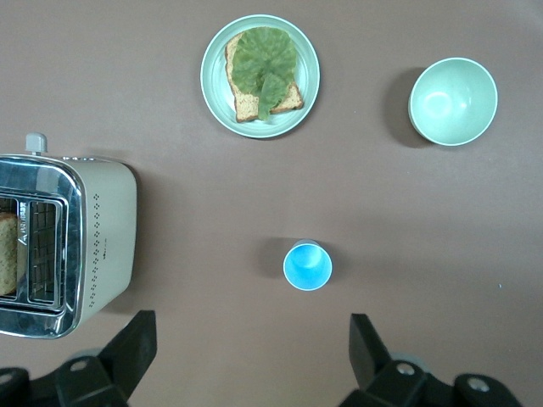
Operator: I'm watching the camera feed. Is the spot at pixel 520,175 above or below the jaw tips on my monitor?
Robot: Above.
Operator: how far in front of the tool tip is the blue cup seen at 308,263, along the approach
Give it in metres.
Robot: 0.422 metres.
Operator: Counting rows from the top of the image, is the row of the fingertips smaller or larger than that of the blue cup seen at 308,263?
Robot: Larger.
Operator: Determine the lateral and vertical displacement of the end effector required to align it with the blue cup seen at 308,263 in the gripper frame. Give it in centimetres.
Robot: Right: 7.1 centimetres / down: 7.6 centimetres.
